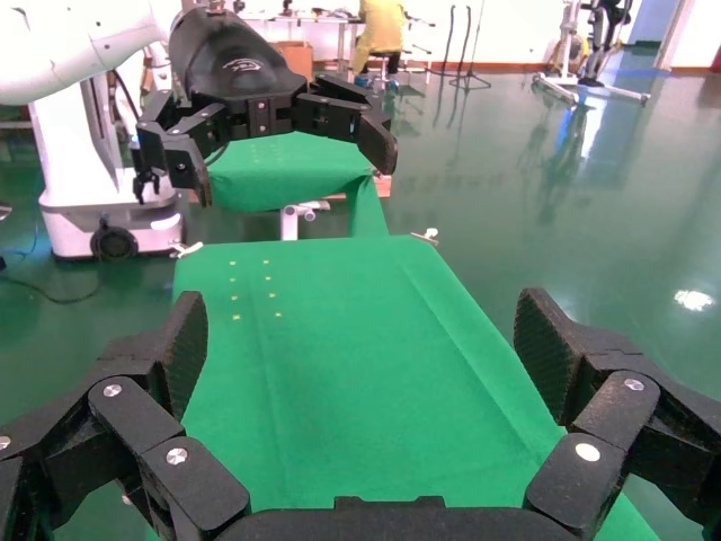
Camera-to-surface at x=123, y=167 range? About 196 cm.
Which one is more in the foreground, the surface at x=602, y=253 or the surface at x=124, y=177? The surface at x=124, y=177.
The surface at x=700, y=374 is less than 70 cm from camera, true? No.
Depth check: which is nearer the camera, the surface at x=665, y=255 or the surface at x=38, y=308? The surface at x=38, y=308.
